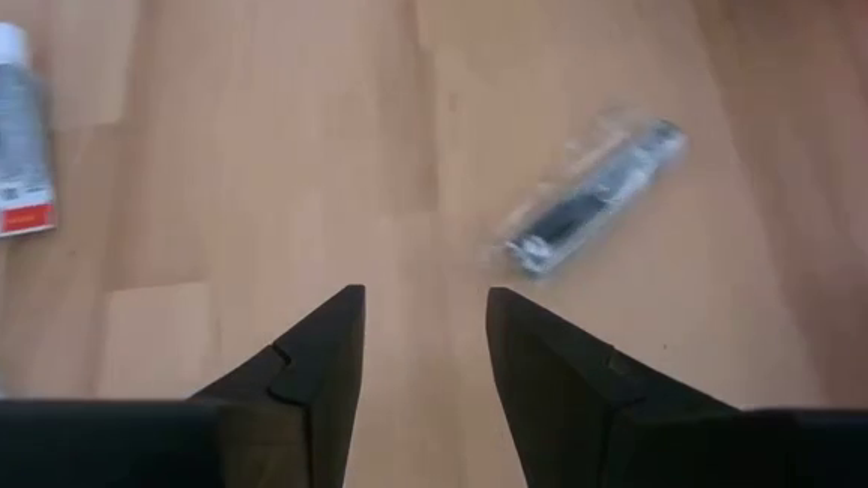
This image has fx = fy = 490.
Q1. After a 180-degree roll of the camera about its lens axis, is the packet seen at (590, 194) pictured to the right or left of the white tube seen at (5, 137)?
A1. left

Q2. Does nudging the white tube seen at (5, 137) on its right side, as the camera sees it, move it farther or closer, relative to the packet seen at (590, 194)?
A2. farther

